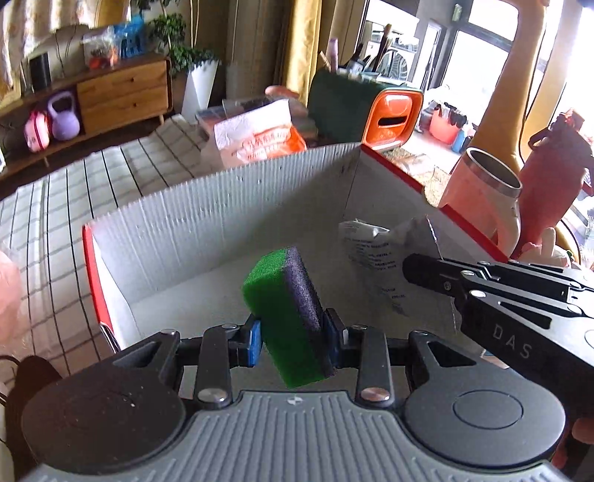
The estimated distance from the checked tablecloth at x=56, y=223 to the spot at pixel x=270, y=368 is 34 centimeters.
In this image, the depth of the spot at pixel x=366, y=70 is roughly 43 centimeters.
The z-distance from the camera to the checked tablecloth at x=56, y=223 is 28 centimeters.
Between the spot at pixel x=127, y=48 and the spot at pixel x=270, y=368, the one lying at greater depth is the spot at pixel x=127, y=48.
